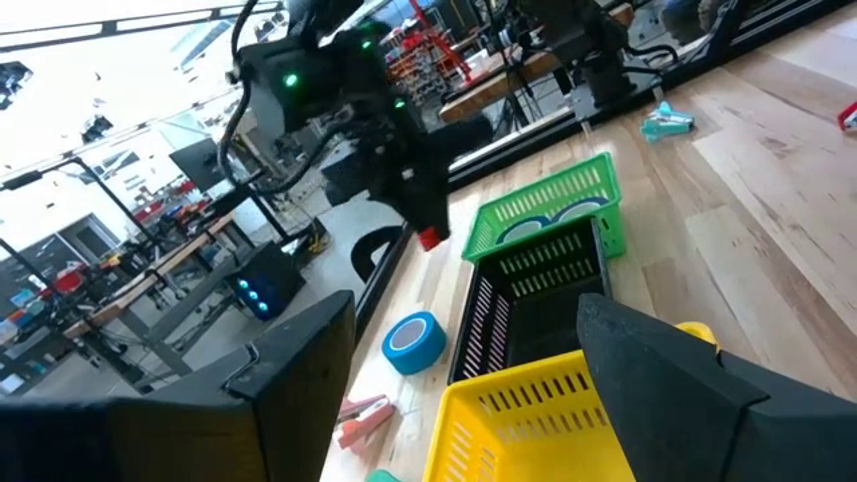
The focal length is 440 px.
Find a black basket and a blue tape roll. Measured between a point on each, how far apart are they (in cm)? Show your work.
Black basket: at (530, 280), depth ≈ 39.9 cm
Blue tape roll: at (415, 340), depth ≈ 41.0 cm
Difference across the image ≈ 12.1 cm
Depth difference = 41.0 − 39.9 = 1.1 cm
Straight-line distance = √(difference across the image² + depth difference²) = √(12.1² + 1.1²) = 12.1 cm
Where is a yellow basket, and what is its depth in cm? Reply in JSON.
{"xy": [522, 429], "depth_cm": 27.3}
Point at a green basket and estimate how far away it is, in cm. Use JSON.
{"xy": [584, 181], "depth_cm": 45.3}
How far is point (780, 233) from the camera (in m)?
0.308
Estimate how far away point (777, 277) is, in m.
0.280
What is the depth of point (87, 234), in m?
3.436
